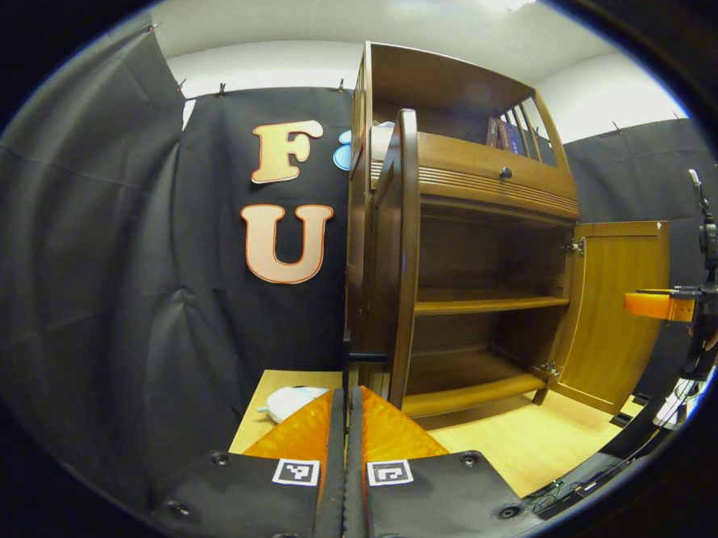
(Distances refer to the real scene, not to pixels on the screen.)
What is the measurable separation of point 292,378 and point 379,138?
0.891 metres

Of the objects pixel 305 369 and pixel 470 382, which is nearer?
pixel 470 382

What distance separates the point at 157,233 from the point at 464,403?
3.620 ft

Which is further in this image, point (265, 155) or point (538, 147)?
point (265, 155)

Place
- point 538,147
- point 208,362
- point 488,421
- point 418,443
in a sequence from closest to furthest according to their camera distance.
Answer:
point 418,443 → point 488,421 → point 538,147 → point 208,362

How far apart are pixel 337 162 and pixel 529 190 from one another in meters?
0.723

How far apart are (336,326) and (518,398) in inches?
28.78

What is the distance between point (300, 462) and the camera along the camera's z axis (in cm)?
6.3

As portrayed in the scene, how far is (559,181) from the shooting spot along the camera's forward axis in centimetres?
48.7

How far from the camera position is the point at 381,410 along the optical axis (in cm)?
10.9

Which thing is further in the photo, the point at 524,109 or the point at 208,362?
the point at 208,362

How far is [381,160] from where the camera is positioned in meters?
0.434

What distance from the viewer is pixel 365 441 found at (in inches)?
3.17

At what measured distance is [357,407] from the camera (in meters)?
0.110

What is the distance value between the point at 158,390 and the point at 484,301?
1030mm

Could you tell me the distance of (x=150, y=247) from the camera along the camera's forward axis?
66.3 centimetres

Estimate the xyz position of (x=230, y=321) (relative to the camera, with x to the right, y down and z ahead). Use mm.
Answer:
(-514, 240, 933)

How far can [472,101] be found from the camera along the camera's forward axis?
698 millimetres

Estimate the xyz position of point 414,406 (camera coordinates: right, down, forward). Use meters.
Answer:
(0.130, 0.359, 0.512)

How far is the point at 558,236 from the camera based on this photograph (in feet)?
1.866

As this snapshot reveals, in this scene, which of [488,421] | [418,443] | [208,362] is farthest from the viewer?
[208,362]

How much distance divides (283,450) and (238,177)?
104.8 centimetres

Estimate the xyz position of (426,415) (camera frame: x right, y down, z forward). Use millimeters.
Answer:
(156, 376, 488)
